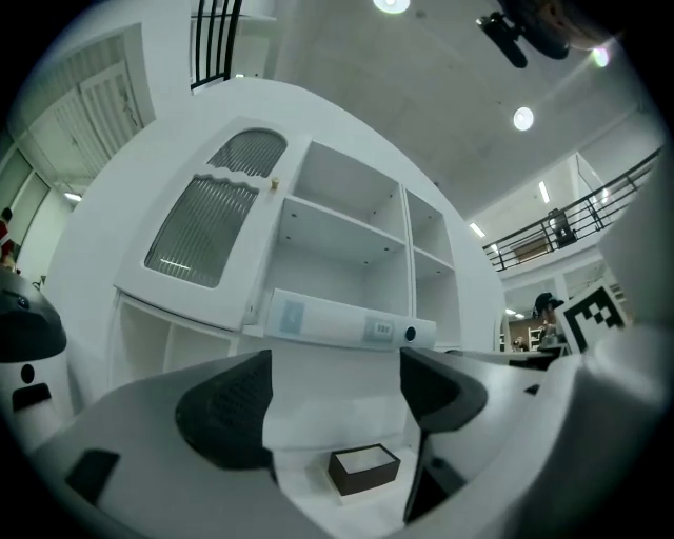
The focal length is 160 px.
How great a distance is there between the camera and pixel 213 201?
291 millimetres

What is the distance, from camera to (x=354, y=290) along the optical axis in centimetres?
64.3

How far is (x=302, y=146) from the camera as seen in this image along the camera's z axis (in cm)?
44.5

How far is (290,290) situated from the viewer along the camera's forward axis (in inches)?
21.48

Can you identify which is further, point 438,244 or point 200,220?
point 438,244

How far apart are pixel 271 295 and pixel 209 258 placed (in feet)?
0.923

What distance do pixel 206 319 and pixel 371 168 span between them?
2.324 ft

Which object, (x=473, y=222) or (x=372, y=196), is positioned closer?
(x=372, y=196)

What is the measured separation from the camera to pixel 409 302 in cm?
41.9

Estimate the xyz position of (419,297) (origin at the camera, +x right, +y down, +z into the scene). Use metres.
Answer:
(0.407, 0.132, 0.709)

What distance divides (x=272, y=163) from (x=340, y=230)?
276 mm

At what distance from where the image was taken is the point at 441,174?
3197mm

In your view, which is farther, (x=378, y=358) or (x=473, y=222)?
(x=473, y=222)

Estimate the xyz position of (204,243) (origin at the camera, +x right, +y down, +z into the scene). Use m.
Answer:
(-0.256, -0.052, 0.261)

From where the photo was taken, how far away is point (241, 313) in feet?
0.818

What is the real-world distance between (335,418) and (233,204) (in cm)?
74.0

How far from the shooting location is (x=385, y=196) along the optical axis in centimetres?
68.2

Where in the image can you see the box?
[363, 468]
